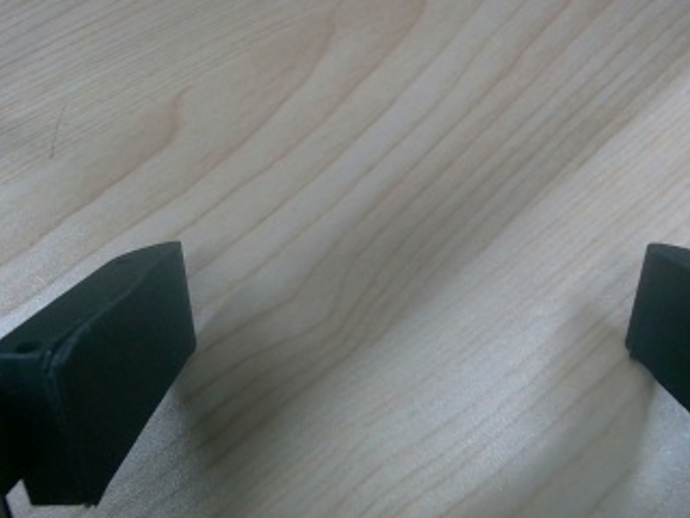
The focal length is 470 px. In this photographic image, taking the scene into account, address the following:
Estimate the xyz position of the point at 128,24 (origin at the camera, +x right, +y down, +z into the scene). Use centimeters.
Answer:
(-7.8, -8.5, 17.3)

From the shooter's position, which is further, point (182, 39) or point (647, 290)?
point (182, 39)

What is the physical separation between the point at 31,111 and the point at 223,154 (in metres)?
0.066

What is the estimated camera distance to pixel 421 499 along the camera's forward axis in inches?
4.77

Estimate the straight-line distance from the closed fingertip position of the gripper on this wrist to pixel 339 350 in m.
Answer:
0.032

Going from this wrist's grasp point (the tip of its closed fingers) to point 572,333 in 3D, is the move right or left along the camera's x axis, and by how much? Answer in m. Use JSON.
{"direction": "right", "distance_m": 0.050}

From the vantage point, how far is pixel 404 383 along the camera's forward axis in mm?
130

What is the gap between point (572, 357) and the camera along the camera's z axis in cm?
13.0

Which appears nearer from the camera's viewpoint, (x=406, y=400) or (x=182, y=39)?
(x=406, y=400)

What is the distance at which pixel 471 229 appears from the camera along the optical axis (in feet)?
0.467

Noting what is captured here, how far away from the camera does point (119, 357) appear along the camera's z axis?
7.3cm

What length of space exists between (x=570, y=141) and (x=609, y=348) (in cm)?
6.9

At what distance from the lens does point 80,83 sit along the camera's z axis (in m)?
0.163

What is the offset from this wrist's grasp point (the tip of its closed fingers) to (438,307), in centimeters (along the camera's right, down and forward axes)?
(1.1, 0.7, 2.2)

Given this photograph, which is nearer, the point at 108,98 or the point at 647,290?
the point at 647,290

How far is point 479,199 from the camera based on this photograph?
145mm

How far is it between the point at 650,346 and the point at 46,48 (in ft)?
0.686

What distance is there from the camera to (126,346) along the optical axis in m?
0.075

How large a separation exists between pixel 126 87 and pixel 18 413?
129 mm

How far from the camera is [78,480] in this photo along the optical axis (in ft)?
0.213

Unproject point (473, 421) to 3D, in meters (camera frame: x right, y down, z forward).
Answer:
(0.035, 0.045, 0.126)

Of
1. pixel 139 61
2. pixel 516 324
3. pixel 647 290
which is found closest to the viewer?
pixel 647 290

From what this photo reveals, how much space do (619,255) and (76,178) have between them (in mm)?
171

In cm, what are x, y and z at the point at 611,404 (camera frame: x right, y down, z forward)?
(7.5, 4.1, 12.6)

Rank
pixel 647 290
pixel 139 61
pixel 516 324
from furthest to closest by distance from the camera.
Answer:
pixel 139 61, pixel 516 324, pixel 647 290

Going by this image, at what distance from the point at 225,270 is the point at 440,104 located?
0.293 ft

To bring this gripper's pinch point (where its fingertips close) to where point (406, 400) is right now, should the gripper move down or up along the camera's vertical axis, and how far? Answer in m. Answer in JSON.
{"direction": "down", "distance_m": 0.032}
